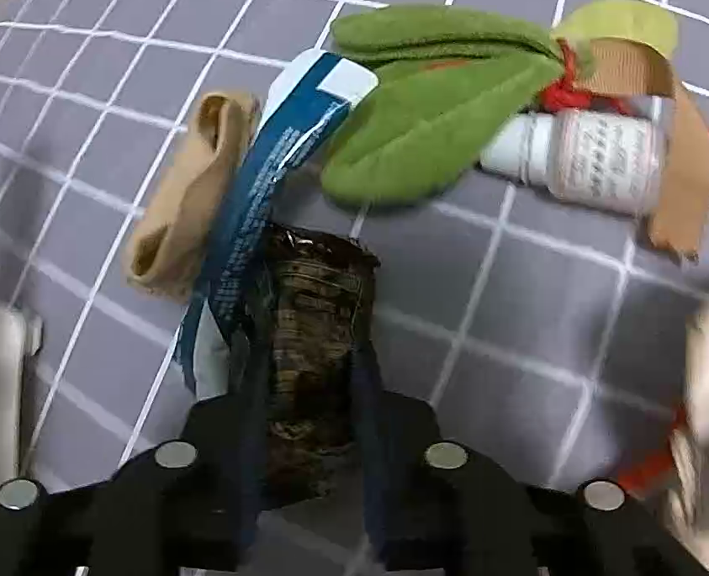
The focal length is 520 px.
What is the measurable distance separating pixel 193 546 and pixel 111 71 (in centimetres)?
19.1

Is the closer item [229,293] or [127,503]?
[127,503]

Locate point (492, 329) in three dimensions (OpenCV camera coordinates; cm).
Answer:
(3.7, 1.1, 13.6)

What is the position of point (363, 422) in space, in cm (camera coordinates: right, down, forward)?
(0.2, 2.6, 9.7)

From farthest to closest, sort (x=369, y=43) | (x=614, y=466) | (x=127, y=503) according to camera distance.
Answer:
(x=369, y=43) → (x=614, y=466) → (x=127, y=503)

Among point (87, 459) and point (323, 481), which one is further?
point (87, 459)

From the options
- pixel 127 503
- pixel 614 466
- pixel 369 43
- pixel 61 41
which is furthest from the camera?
pixel 61 41

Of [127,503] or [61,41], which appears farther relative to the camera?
[61,41]

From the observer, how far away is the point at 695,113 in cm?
10.8

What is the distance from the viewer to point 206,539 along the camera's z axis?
6.8 centimetres

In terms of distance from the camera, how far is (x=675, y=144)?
109 mm

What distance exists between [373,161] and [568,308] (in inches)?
2.58

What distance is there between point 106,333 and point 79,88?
0.363 feet

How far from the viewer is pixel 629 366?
0.411 feet

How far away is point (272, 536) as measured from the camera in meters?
0.135

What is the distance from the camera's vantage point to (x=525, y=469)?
0.126 meters

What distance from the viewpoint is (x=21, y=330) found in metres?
0.153

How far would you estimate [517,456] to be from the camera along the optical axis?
0.127m

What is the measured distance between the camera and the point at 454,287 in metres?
0.140

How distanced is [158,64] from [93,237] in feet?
0.242

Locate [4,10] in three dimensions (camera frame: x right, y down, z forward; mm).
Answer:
(-208, -161, 224)

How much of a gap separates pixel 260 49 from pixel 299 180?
0.189ft

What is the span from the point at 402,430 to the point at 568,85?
0.315 feet
